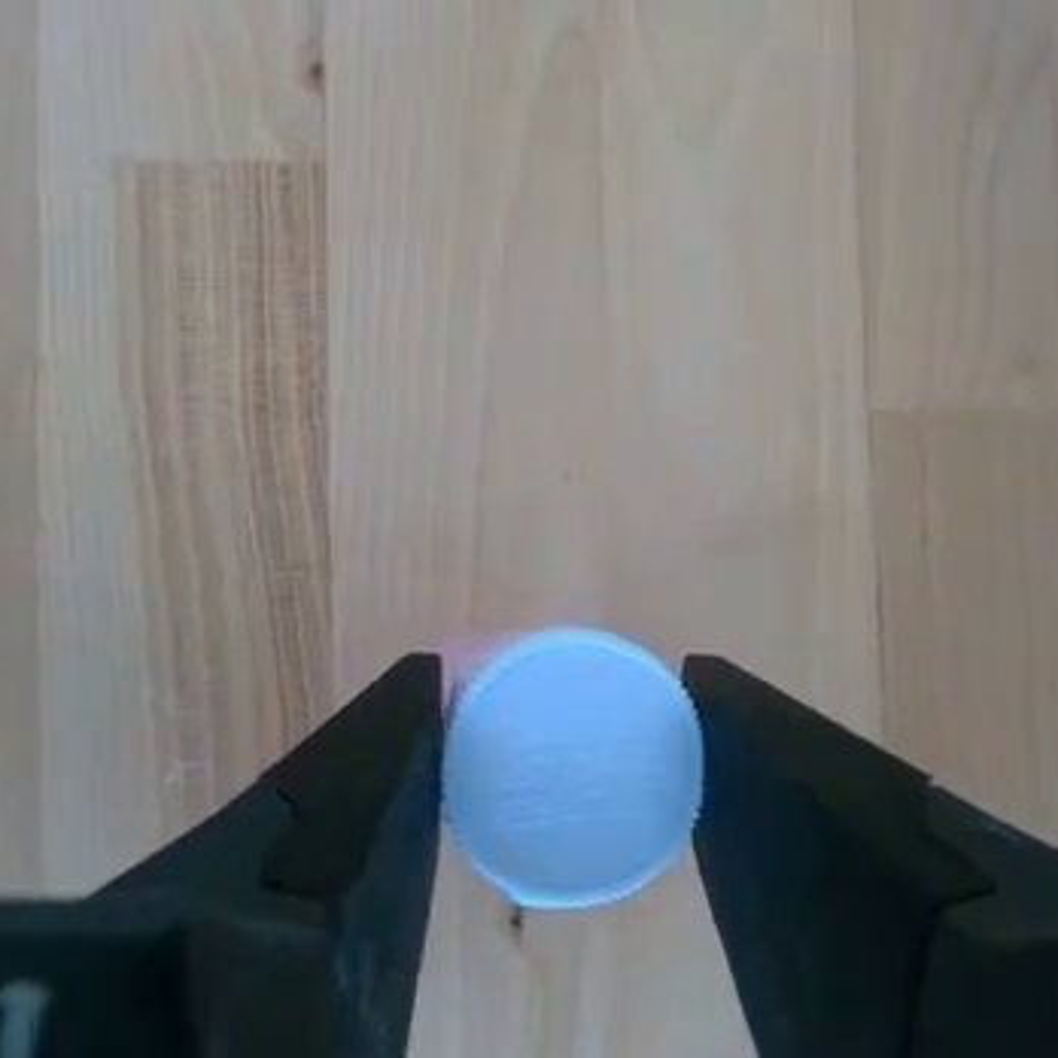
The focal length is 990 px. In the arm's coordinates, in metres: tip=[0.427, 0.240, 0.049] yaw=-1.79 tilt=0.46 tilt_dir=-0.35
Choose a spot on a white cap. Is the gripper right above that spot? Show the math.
White cap: pixel (576, 728)
Going straight down, the gripper lands at: (560, 710)
Error right in the picture ≈ 0.000 m
Error up in the picture ≈ -0.001 m
Picture right, in the arm's axes = (cos(yaw), sin(yaw)) = (cos(-1.79), sin(-1.79)) = (-0.217, -0.976)
Picture up, in the arm's axes = (-sin(yaw), cos(yaw)) = (0.976, -0.217)
Move = error right × picture right + error up × picture up = 0.000 × (-0.217, -0.976) + (-0.001) × (0.976, -0.217) = (-0.001, 0.000) m
New position = tip + move = (0.427, 0.240) + (-0.001, 0.000) = (0.426, 0.240) m
Length of the move = √((-0.001)² + 0.000²) = 0.001 m
Lined up (within 0.02 m)? 0.001 < 0.02, so yes
